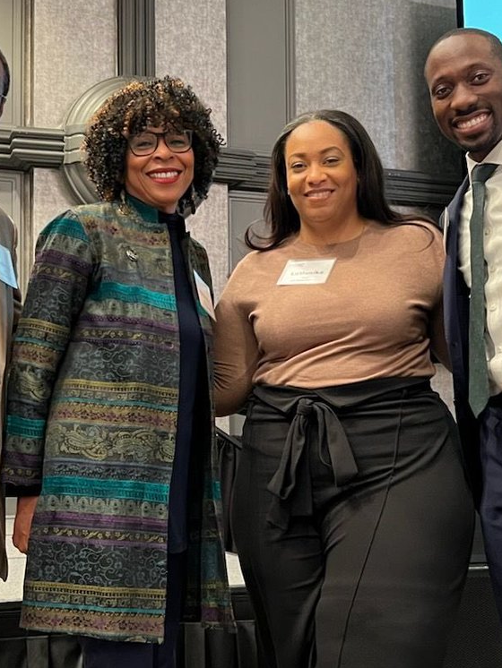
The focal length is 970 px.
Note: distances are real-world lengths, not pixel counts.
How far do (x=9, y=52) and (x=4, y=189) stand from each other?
2.09 feet

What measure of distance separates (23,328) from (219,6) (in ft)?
11.5

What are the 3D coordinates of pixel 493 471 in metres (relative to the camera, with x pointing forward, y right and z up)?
(1.83, 0.45, -0.26)

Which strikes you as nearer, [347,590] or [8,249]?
[347,590]

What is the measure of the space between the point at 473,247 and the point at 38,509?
37.5 inches

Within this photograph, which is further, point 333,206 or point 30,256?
point 30,256

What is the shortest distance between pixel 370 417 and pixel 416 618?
363 millimetres

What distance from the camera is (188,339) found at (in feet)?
6.30

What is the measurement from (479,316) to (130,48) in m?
3.23

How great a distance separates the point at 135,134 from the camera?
6.42 feet

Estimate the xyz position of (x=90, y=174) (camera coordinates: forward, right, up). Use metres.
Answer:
(2.03, -0.34, 0.33)

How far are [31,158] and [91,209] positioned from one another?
8.74 feet

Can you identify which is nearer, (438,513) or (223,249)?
(438,513)

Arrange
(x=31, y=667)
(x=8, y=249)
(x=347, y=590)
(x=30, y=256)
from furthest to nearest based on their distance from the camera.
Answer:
(x=30, y=256) > (x=31, y=667) > (x=8, y=249) > (x=347, y=590)

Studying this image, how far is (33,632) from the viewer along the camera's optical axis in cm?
256

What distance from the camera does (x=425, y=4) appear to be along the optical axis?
18.0 feet

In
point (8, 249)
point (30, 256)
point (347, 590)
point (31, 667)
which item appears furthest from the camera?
point (30, 256)

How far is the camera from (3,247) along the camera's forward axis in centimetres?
200

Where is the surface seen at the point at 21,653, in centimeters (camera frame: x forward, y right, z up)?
(255, -61, -85)

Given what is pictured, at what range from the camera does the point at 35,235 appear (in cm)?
447

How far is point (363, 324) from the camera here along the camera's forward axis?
1827 millimetres

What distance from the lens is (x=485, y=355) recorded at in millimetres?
1830

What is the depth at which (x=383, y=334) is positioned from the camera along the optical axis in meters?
1.83
